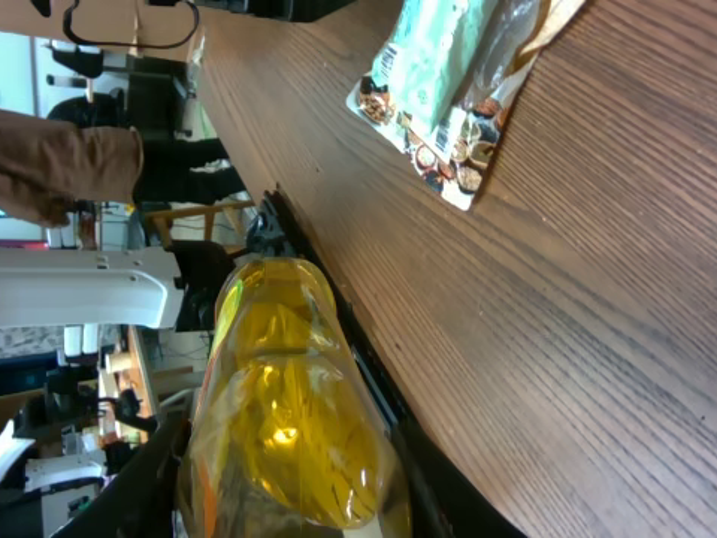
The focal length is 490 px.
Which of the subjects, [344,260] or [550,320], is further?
[344,260]

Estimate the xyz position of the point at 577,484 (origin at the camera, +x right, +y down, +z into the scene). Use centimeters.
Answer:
(13.0, 12.9, 30.3)

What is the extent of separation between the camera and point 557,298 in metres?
0.309

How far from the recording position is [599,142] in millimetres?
283

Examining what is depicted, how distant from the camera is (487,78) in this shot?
311 mm

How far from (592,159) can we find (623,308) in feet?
0.279

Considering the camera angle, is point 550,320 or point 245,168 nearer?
point 550,320

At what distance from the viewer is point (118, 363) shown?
158.1 cm

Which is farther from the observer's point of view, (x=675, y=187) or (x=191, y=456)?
(x=675, y=187)

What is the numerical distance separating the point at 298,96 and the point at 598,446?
0.467 metres

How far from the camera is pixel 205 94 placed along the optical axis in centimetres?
87.6

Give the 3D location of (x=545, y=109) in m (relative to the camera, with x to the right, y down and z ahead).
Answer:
(0.114, -0.098, 0.309)

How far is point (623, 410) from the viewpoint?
27.9 cm

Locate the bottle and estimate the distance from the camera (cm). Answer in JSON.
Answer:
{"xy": [283, 396], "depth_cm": 8.2}

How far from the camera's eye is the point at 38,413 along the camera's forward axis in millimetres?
1058

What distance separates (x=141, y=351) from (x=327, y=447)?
164.0cm

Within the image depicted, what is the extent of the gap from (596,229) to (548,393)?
0.106m

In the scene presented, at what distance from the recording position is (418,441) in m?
0.083
